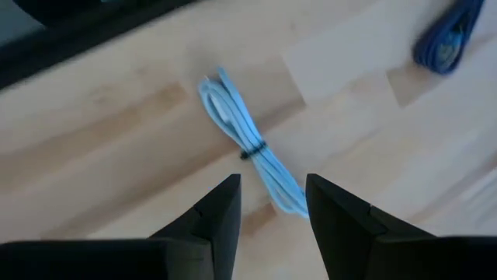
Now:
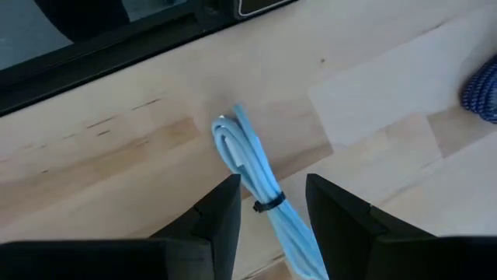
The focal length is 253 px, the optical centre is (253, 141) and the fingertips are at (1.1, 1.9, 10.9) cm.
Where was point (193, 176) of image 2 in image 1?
[185, 134]
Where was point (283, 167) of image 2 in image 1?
[264, 121]
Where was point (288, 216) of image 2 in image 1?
[270, 161]
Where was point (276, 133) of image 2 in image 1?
[256, 91]
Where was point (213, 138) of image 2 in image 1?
[200, 97]
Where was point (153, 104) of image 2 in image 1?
[142, 72]
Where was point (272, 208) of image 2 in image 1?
[256, 154]
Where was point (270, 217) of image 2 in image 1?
[255, 163]
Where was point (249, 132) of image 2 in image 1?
[232, 90]
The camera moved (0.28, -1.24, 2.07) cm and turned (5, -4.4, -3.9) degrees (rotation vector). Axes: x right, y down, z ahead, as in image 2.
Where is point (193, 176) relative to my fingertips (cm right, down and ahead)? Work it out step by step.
Same point in image 1: (185, 134)
Lens distortion: small
Corrected for the turn = (185, 134) rotated by (-5, 4.4, 3.9) degrees = (205, 152)
Parallax in y = 152 - 176 = -24 px
Pixels from centre = 152 - 141 = 11 px
Depth = (focal length * move down - pixels from centre * move ahead) / parallax = (253 * (-1.24) - 11 * 2.07) / (-24) = (-313.72 - 22.77) / (-24) = -336.49 / (-24) = 14.0 cm
Right of the camera = (x - centre x) * depth / focal length = (193 - 253) * 14.0 / 253 = -3.3 cm
Down from the camera = (y - centre y) * depth / focal length = (176 - 141) * 14.0 / 253 = 1.9 cm
Offset = (right, down, depth) - fingertips = (-3.3, 1.9, 14.0) - (1.1, 1.9, 10.9) = (-4.4, 0.0, 3.1) cm
Between the fingers? no
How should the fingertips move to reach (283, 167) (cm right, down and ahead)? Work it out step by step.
Same point in image 1: (264, 121)
Lens distortion: small
Corrected for the turn = (264, 121) rotated by (-5, 4.4, 3.9) degrees = (284, 145)
Parallax in y = 145 - 167 = -22 px
Pixels from centre = 145 - 141 = 4 px
Depth = (focal length * move down - pixels from centre * move ahead) / parallax = (253 * (-1.24) - 4 * 2.07) / (-22) = (-313.72 - 8.28) / (-22) = -322 / (-22) = 14.6 cm
Right of the camera = (x - centre x) * depth / focal length = (283 - 253) * 14.6 / 253 = 1.7 cm
Down from the camera = (y - centre y) * depth / focal length = (167 - 141) * 14.6 / 253 = 1.5 cm
Offset = (right, down, depth) - fingertips = (1.7, 1.5, 14.6) - (1.1, 1.9, 10.9) = (0.6, -0.4, 3.7) cm
Between the fingers? no
